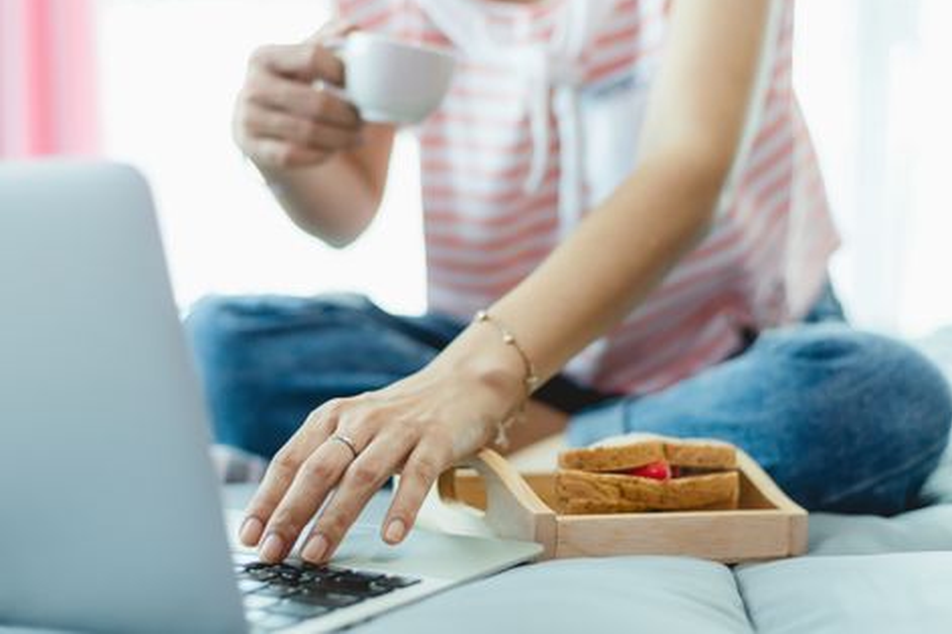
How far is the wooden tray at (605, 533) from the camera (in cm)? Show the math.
Edge pixels: (439, 504), (806, 514)
Real span ≈ 21.0 cm
Span in the image = √((806 − 439)² + (514 − 504)²) = 367 px
Focal length ≈ 2350 px
Depth = focal length × real span / span in the image = 2350 × 21.0 / 367 = 134.5 cm
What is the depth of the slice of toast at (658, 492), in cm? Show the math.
Edge pixels: (556, 491), (740, 491)
Real span ≈ 10.7 cm
Span in the image = 740 − 556 = 184 px
Depth = focal length × real span / span in the image = 2350 × 10.7 / 184 = 136.7 cm
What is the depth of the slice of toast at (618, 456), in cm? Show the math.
Edge pixels: (558, 463), (665, 453)
Real span ≈ 6.4 cm
Span in the image = √((665 − 558)² + (463 − 453)²) = 107 px
Depth = focal length × real span / span in the image = 2350 × 6.4 / 107 = 140.6 cm
